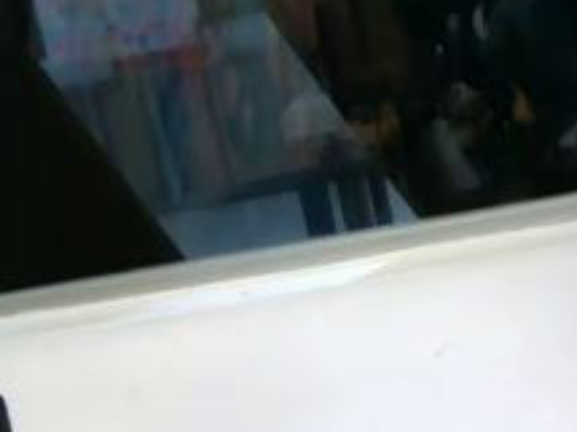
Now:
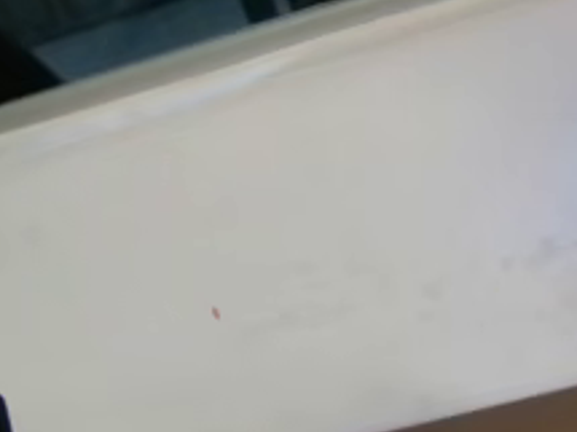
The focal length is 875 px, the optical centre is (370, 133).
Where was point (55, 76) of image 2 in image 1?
[179, 252]
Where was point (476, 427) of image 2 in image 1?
out of view
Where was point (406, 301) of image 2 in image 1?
out of view
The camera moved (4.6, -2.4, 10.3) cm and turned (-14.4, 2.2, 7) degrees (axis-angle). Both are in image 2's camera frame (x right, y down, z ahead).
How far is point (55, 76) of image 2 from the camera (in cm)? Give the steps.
In image 1: (179, 252)
Lens distortion: small
With the camera's turn undone = (179, 252) rotated by (14.4, -2.2, -7) degrees = (147, 56)
Disparity in x = 147 - 55 = 92 px
Pixels from centre = 147 - 370 = -223 px
Depth = (focal length * move right - pixels from centre * move ahead) / disparity = (875 * 4.6 - (-223) * 10.3) / 92 = (4025 - (-2296.9)) / 92 = 6321.9 / 92 = 68.7 cm
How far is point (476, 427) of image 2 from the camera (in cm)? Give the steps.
In image 1: out of view, so can't triangulate
Depth by eye ~ 75.4 cm
